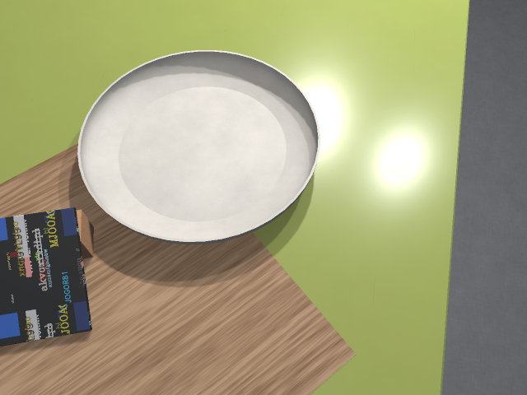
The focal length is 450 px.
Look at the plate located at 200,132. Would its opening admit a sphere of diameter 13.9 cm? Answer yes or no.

Yes.

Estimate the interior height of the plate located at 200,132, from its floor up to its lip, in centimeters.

About 2.4 cm.

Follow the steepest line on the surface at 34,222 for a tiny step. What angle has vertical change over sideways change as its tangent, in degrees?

About 27°.

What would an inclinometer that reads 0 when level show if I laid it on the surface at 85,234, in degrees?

About 90°.

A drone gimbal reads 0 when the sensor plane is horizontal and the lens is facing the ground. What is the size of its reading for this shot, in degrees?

About 31°.

